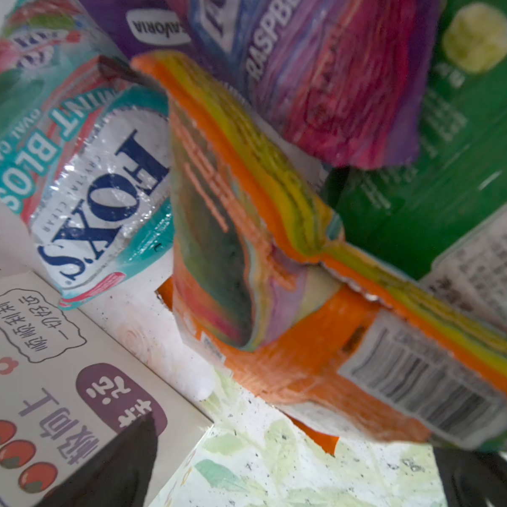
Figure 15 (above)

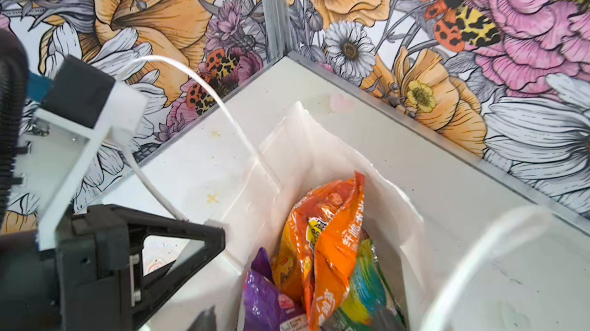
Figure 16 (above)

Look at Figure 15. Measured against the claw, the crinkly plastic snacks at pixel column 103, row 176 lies left.
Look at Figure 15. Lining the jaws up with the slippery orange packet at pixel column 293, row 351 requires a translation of 0.001 meters to the right and 0.041 meters up.
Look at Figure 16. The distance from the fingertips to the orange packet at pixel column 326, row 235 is 0.158 meters.
